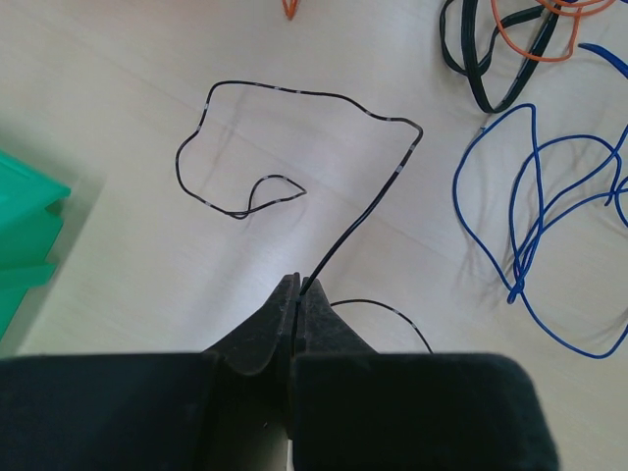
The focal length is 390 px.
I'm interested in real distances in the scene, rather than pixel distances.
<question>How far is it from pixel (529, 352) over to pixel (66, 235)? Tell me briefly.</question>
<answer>It comes to 28.9 cm.</answer>
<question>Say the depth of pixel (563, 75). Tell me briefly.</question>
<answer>Close to 22.0 cm.</answer>
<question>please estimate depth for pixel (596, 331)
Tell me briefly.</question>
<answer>The depth is 22.4 cm.</answer>
